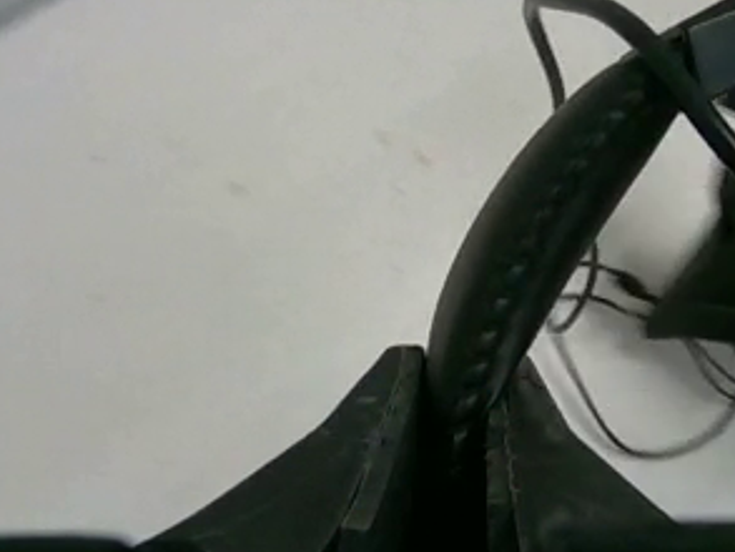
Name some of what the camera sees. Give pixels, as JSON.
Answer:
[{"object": "band", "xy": [550, 186]}]

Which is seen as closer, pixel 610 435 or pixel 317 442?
pixel 317 442

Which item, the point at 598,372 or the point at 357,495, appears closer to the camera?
the point at 357,495

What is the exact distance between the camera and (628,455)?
0.556m

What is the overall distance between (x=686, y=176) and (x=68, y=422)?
0.388 m

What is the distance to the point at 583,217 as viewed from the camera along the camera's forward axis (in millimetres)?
120

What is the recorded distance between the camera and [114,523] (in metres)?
0.539

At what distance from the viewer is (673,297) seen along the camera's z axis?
20.50 inches

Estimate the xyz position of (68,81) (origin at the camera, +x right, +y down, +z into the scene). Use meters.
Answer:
(-0.173, -0.114, 0.599)

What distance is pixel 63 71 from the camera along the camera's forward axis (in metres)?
0.600

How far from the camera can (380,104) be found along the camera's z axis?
602mm

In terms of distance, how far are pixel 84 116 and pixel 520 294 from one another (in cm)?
51.7

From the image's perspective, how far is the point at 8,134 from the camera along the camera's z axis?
23.18 inches

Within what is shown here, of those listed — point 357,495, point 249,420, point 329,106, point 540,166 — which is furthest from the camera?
point 329,106

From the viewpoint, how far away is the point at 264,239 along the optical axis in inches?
22.79

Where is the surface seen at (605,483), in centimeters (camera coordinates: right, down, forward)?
(2.2, 1.9, 9.1)

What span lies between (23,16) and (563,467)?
58.6 cm

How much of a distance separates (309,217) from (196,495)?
16.8 cm
